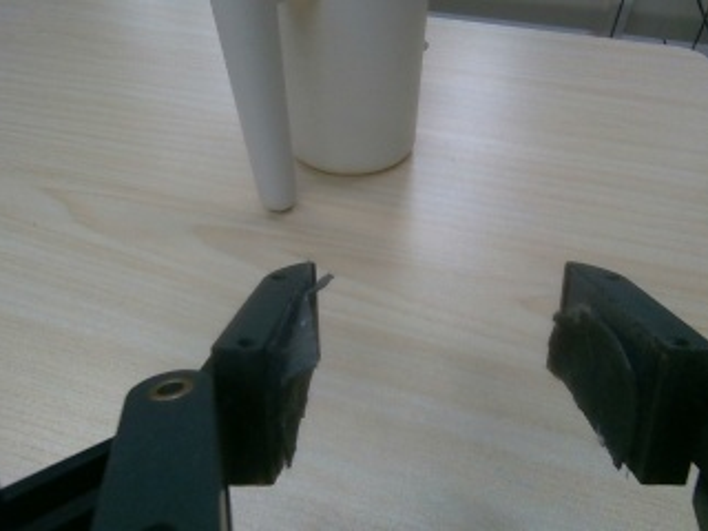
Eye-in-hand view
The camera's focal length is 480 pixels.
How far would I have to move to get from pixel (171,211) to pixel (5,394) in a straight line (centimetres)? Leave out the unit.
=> 10.0
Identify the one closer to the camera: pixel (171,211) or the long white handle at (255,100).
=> long white handle at (255,100)
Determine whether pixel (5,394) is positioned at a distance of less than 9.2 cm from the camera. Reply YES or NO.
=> NO
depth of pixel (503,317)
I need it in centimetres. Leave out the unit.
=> 17.9
